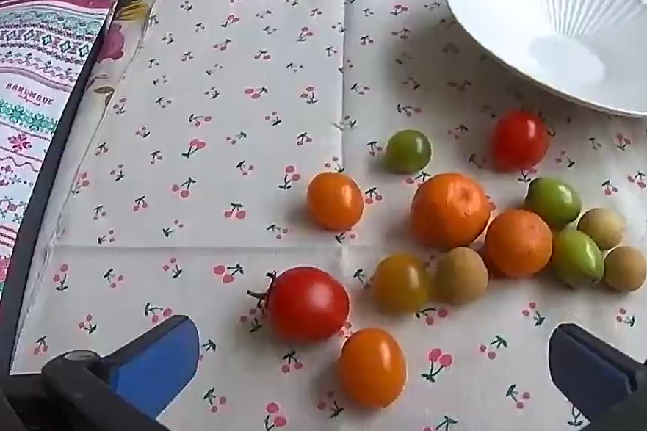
the depth move for the smaller smooth orange fruit located at (519, 241) to reach the white plate located at (559, 23), relative to the camera, is farther
Measured along the camera's axes, the move that sends the white plate located at (559, 23) to where the orange tomato located at (335, 198) is comes to 7 in left, 6 in down and 5 in back.
The side of the image the orange tomato located at (335, 198) must move toward to reach the smaller smooth orange fruit located at (519, 241) is the right.
The smaller smooth orange fruit located at (519, 241) is the target; the vertical direction the white plate located at (559, 23) needs to travel in the image is down.
